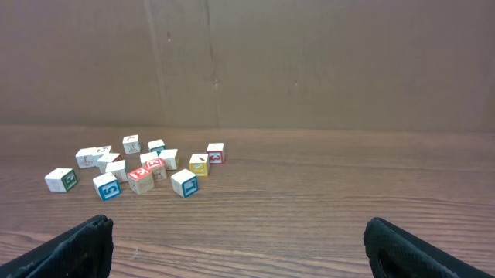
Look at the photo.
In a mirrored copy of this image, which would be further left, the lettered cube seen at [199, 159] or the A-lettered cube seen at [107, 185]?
the lettered cube

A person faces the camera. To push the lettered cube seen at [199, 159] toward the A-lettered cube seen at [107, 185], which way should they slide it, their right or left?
right

